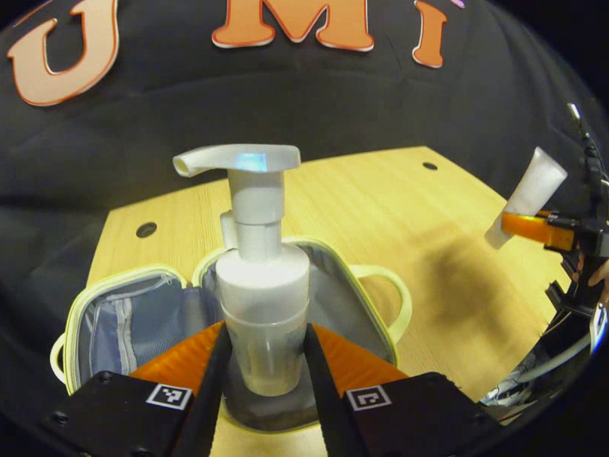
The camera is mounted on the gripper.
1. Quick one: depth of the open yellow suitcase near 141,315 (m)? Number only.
0.303
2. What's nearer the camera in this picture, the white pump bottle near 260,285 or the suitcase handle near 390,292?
white pump bottle
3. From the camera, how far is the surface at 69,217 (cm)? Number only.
44.7
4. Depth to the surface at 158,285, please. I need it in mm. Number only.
349
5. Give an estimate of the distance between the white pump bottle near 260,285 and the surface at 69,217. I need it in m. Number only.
0.745
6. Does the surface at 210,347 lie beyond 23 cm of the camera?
No.
